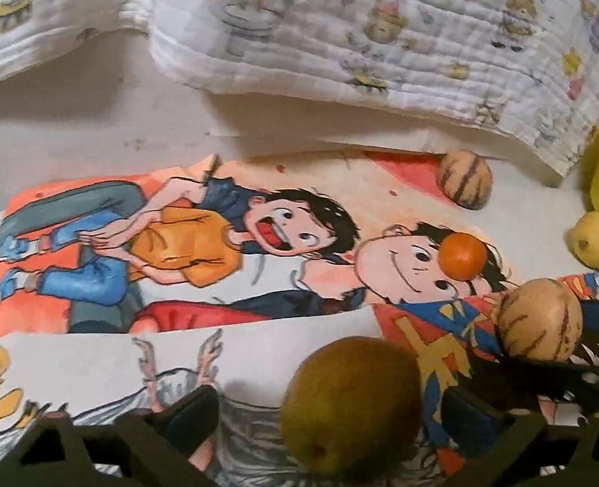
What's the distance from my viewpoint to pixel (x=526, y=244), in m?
Depth: 0.301 metres.
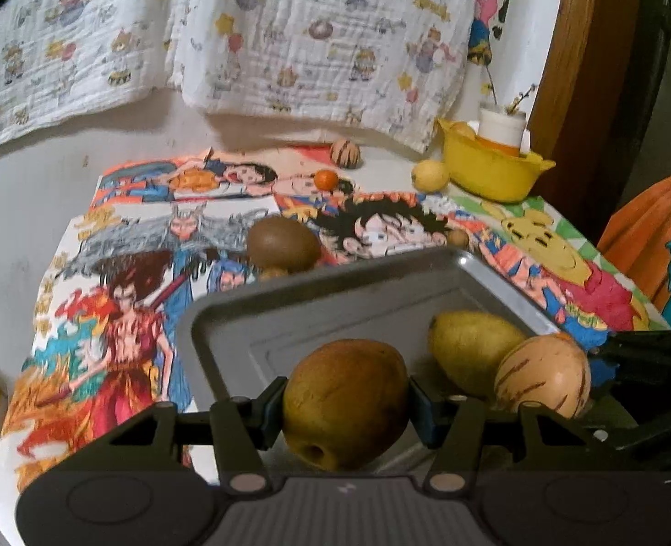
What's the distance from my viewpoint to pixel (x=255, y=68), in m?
Depth: 0.402 metres.
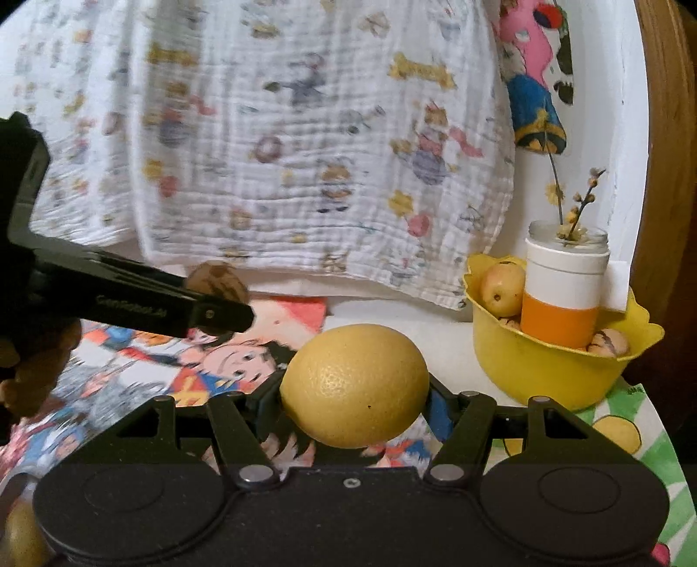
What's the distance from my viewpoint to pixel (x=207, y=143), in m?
Depth: 0.335 metres.
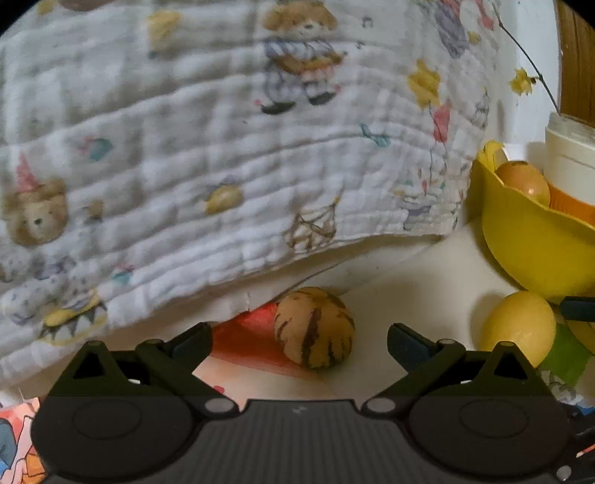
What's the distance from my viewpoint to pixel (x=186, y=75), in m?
Depth: 0.077 metres.
